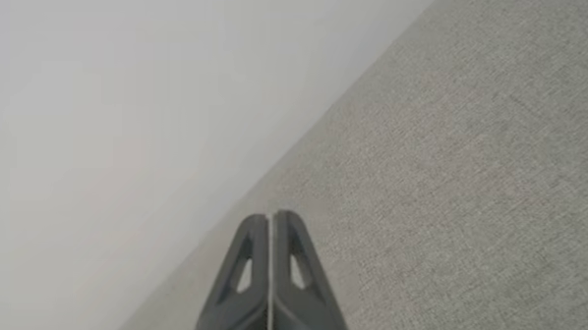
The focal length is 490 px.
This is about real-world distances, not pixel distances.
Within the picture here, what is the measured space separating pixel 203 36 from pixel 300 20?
0.102 m

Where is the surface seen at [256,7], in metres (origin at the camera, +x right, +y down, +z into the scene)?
(-0.038, -0.159, 0.483)

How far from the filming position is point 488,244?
221 millimetres

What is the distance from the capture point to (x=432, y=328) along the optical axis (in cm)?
22.0

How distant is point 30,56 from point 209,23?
0.182m

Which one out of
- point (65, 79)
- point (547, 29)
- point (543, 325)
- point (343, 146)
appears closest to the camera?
point (543, 325)

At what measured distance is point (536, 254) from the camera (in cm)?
20.2

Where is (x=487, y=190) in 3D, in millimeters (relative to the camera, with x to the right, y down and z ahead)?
(90, 12, 236)

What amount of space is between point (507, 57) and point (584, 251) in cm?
13.1

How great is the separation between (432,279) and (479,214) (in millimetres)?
37

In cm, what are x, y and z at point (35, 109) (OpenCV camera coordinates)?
(-27.1, -5.8, 48.9)

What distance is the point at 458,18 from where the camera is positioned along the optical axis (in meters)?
0.348

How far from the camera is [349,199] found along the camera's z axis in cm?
32.0

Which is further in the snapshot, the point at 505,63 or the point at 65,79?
the point at 65,79

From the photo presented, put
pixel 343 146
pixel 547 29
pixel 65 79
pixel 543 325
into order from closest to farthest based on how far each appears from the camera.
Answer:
pixel 543 325 < pixel 547 29 < pixel 343 146 < pixel 65 79

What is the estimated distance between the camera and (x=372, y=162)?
32.4cm

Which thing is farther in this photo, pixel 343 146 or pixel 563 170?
pixel 343 146

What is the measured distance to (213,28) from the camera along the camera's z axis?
48.5 cm

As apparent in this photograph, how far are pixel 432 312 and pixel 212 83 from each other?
357 mm

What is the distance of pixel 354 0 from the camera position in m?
0.500

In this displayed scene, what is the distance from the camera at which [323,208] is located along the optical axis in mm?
338

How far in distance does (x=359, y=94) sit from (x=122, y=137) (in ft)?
0.901

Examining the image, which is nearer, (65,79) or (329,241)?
(329,241)
